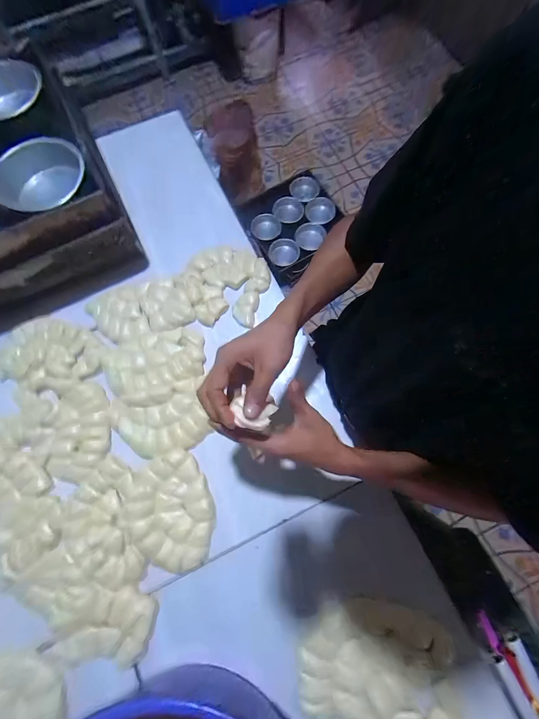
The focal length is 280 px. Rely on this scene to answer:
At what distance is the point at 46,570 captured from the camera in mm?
473

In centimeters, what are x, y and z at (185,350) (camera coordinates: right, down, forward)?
(-16.9, -1.8, 57.1)

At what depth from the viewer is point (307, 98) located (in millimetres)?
2070

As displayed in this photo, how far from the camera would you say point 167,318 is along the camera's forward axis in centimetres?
58.9

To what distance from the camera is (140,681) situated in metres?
0.44

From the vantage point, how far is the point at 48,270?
0.56m

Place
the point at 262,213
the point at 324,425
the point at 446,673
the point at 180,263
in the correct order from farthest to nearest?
the point at 262,213 > the point at 180,263 > the point at 446,673 > the point at 324,425

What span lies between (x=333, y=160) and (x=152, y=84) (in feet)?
4.77

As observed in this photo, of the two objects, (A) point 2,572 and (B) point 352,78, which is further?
(B) point 352,78

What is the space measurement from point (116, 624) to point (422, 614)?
483mm

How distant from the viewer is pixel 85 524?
495 millimetres

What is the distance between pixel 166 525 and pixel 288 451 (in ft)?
1.04

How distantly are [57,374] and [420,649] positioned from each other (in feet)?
2.54

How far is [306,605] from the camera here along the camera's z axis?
1.517ft

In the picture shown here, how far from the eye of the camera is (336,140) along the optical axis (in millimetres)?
1914

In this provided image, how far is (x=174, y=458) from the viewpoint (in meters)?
0.52

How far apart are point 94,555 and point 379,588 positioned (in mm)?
478

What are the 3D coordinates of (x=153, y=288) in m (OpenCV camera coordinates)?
(-0.245, -0.149, 0.604)

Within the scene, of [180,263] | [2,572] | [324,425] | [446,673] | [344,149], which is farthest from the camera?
[344,149]

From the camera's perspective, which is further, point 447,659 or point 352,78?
point 352,78

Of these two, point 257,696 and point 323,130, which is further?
point 323,130

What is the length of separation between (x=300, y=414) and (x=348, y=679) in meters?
0.43

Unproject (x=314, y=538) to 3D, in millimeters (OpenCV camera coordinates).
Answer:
(77, 308, 490)
